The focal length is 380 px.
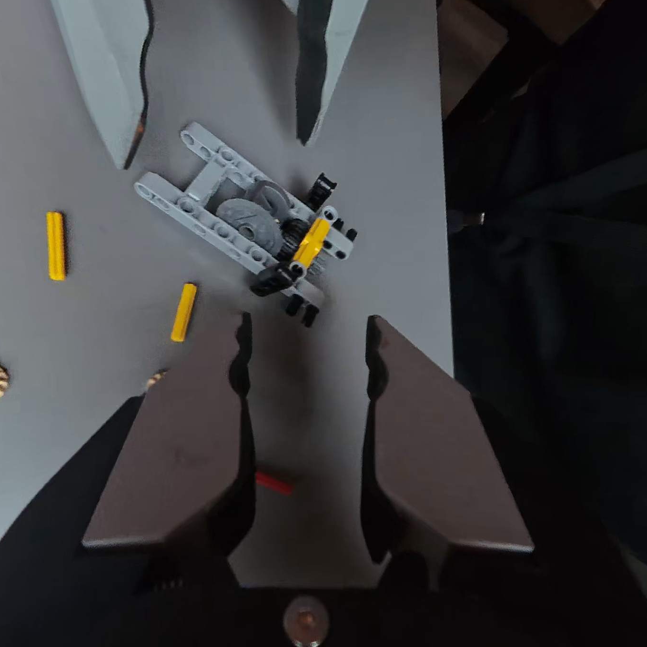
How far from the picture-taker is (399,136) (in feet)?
0.79

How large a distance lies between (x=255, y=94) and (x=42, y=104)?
0.294ft

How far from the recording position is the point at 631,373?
0.20m

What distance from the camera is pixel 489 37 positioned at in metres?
1.62

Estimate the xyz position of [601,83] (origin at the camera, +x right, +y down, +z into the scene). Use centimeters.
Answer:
(14.8, -12.6, 22.3)

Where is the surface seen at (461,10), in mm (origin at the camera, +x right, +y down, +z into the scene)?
(507, -1152, 1559)

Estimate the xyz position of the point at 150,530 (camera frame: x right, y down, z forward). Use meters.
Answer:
(-0.029, 0.035, 0.060)

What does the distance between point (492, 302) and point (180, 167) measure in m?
0.21

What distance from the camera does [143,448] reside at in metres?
0.08

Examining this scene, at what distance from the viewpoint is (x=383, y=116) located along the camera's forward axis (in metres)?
0.24

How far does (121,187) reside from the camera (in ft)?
0.49

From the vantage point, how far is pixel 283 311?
17.7 cm

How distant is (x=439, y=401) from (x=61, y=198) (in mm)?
145

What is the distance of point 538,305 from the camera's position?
0.25 m

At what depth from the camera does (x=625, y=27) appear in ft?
0.71

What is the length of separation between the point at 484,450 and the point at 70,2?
140 millimetres
